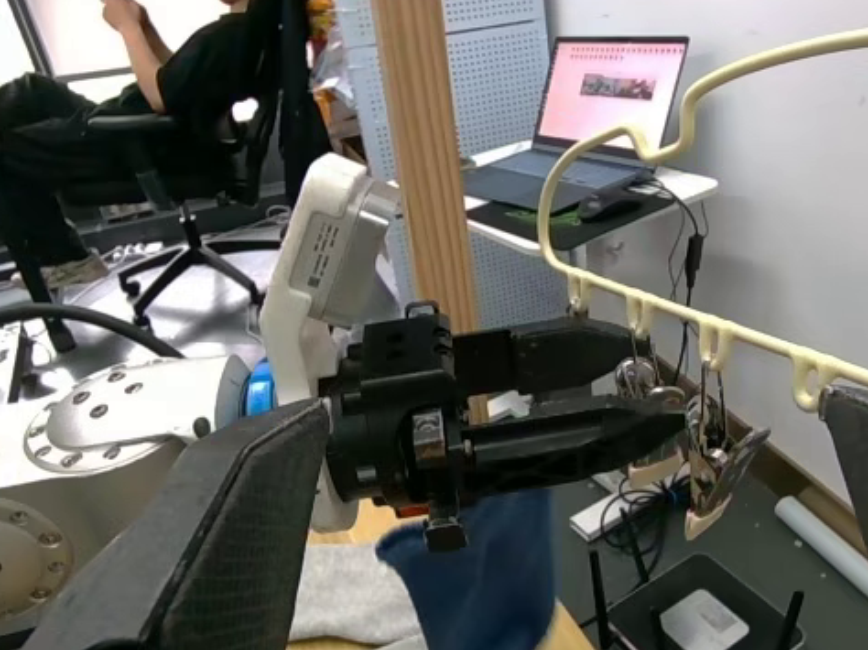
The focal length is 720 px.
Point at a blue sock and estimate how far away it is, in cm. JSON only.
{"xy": [484, 590], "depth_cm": 30.9}
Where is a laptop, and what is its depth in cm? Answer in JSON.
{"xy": [601, 107], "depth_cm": 141.1}
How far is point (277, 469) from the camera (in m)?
0.085
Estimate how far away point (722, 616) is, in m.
1.097
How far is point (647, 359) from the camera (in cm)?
26.7
